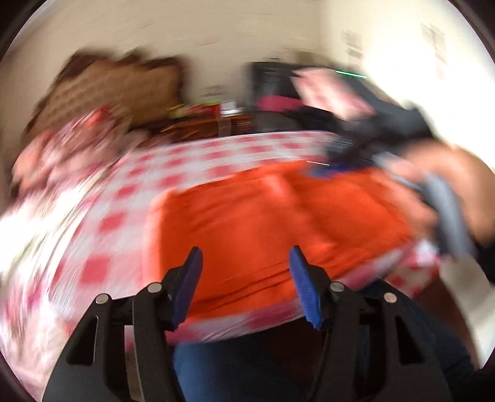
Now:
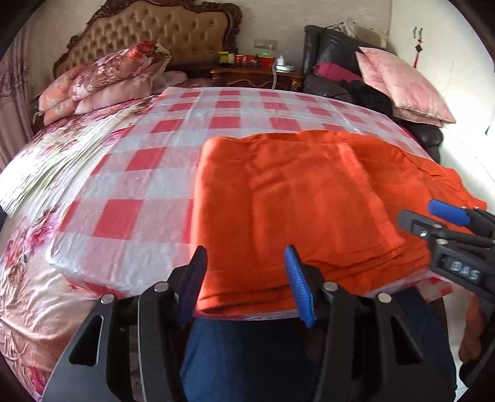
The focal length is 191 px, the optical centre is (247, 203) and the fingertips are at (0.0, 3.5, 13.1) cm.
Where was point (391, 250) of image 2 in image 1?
[321, 257]
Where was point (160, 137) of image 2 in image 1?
[123, 201]
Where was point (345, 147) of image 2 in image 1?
[270, 179]
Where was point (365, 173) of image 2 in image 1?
[294, 196]
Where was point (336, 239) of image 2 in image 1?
[270, 257]
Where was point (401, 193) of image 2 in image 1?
[333, 203]
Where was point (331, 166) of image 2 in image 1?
[258, 198]
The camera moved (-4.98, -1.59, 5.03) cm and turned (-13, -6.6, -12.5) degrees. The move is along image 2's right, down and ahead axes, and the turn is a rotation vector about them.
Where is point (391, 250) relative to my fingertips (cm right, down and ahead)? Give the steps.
In image 1: (321, 257)
Lens distortion: too large to triangulate
Depth: about 15.1 cm
Right of the camera: about 15.0 cm
Down from the camera: about 4.9 cm
From the fingertips = (right, down, depth) - fingertips = (15.0, 4.9, 15.1) - (0.0, 3.5, 13.1) = (15.0, 1.4, 2.0) cm
Would closing now pinch that exact spot? no
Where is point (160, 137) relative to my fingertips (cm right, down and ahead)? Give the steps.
In image 1: (123, 201)
Lens distortion: too large to triangulate
Depth: about 29.4 cm
Right of the camera: about -15.1 cm
Down from the camera: about -11.6 cm
From the fingertips = (right, down, depth) - fingertips = (-15.1, -11.6, 29.4) - (0.0, 3.5, 13.1) = (-15.1, -15.1, 16.3) cm
Would closing now pinch that exact spot? no
